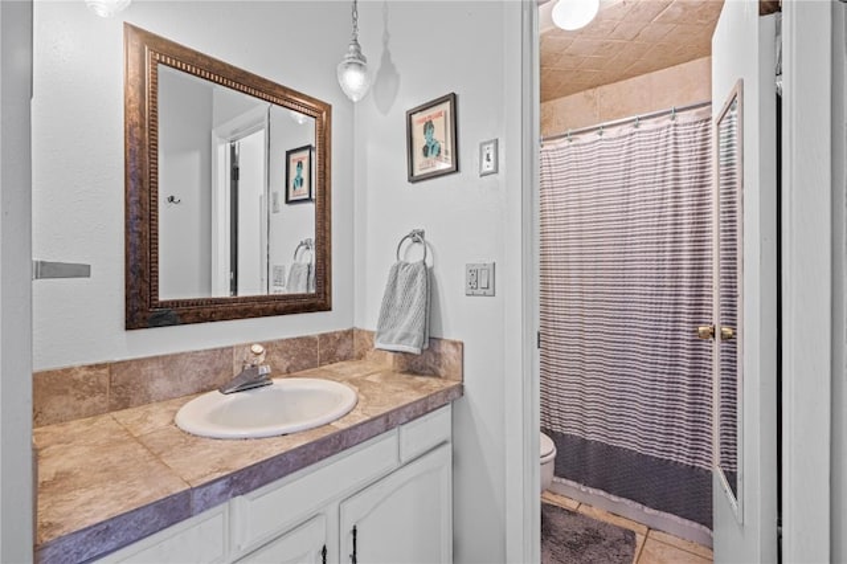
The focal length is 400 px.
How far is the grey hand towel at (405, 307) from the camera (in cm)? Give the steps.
Edge pixels: (411, 261), (399, 352)
Physical size ≈ 32.5 cm
Size in the image = √((411 − 399)² + (352 − 261)²) = 92 px
Distance = focal length × physical size ÷ size in the image = 400 × 32.5 ÷ 92 = 141.3 cm
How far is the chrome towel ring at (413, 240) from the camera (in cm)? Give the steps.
Edge pixels: (422, 229), (423, 260)
Physical size ≈ 11.4 cm
Size in the image = √((423 − 422)² + (260 − 229)²) = 31 px
Distance = focal length × physical size ÷ size in the image = 400 × 11.4 ÷ 31 = 147.1 cm
